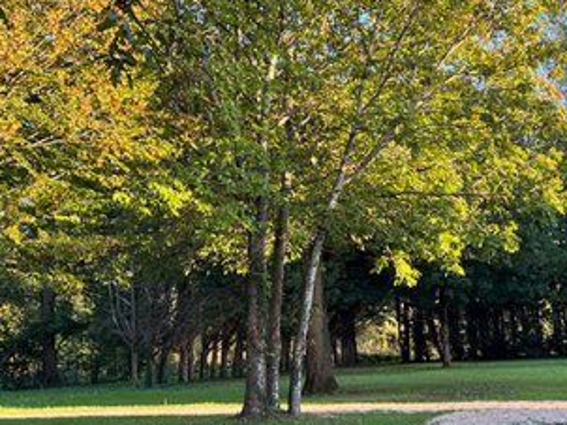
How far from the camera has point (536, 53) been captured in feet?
53.2

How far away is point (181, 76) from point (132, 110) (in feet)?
23.8

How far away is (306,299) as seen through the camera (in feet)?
60.0

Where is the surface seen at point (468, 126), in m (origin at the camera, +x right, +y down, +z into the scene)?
(3.55, -1.63, 16.65)

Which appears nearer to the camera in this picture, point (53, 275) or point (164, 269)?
point (53, 275)

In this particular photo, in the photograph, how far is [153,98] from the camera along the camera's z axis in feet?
45.9

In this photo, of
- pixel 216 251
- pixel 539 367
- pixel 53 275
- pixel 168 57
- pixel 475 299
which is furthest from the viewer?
pixel 475 299

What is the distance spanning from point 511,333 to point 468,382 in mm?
28375

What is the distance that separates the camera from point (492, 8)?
16.0 m

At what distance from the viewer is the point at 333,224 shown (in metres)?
18.2

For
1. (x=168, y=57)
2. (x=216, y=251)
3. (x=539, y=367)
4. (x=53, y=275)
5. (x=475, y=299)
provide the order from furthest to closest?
(x=475, y=299) > (x=539, y=367) > (x=216, y=251) > (x=53, y=275) > (x=168, y=57)

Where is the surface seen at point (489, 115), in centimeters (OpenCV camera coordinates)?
(384, -180, 1615)

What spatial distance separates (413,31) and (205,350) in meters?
34.8

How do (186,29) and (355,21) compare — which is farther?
(355,21)

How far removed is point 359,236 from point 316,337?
6937 millimetres

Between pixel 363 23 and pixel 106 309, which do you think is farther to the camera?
pixel 106 309

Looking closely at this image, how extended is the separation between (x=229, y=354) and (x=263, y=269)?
4196cm

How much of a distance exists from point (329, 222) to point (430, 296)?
94.0 ft

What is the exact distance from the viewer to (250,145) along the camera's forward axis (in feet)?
45.0

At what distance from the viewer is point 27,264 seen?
1606cm

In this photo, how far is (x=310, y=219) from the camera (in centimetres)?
1814

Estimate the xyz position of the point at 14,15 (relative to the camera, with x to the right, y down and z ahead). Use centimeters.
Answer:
(-345, -255, 1178)

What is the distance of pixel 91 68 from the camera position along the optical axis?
12.5 m
